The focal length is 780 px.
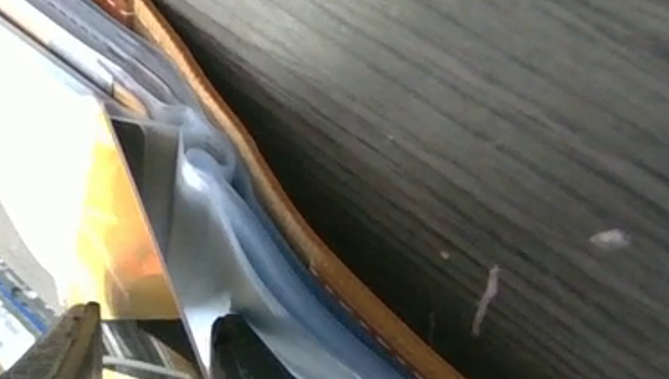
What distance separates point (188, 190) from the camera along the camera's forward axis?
112 millimetres

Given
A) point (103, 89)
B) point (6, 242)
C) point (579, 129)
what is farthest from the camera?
point (6, 242)

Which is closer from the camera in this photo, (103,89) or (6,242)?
(103,89)

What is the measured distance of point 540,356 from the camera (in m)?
0.102

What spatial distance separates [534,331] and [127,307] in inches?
2.85

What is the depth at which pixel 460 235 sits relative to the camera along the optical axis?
0.095m

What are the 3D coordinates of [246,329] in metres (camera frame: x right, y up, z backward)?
(-0.014, -0.022, -0.123)

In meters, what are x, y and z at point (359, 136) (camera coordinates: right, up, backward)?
(0.002, 0.006, -0.095)

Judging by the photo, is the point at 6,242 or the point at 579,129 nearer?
the point at 579,129

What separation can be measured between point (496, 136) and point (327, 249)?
3.8 centimetres

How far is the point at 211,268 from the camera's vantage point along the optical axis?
120mm

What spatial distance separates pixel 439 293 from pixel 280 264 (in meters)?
0.022

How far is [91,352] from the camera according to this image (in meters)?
0.124

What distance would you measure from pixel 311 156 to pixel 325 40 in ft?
0.071

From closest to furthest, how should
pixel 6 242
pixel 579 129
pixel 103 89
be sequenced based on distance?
pixel 579 129, pixel 103 89, pixel 6 242

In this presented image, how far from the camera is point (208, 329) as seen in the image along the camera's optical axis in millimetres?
130

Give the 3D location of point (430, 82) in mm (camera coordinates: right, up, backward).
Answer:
(9, 10, -81)

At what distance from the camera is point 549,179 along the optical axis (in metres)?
0.080

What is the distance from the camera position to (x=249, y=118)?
10.9 cm

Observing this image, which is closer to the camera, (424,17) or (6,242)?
(424,17)

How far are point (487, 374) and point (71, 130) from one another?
7.2cm

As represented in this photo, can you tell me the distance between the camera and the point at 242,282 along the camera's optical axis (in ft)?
0.380

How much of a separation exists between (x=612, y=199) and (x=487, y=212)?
0.050ft
